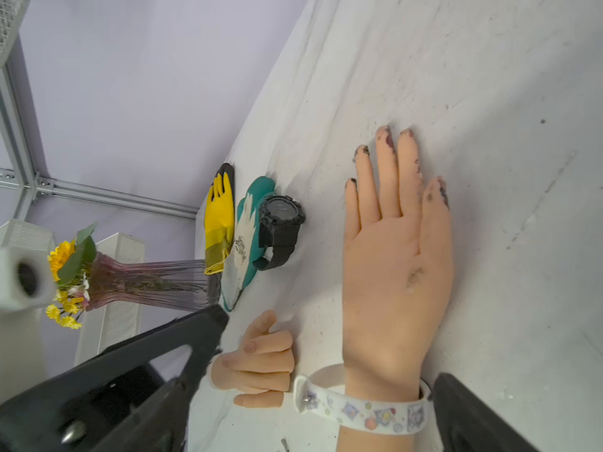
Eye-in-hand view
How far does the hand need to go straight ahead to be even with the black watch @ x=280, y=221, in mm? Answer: About 215 millimetres along the axis.
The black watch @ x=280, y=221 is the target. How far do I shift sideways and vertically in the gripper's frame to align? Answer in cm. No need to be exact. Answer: The gripper should go 3 centimetres to the left and 3 centimetres down.
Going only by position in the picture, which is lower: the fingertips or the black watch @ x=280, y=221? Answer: The fingertips are lower in the picture.
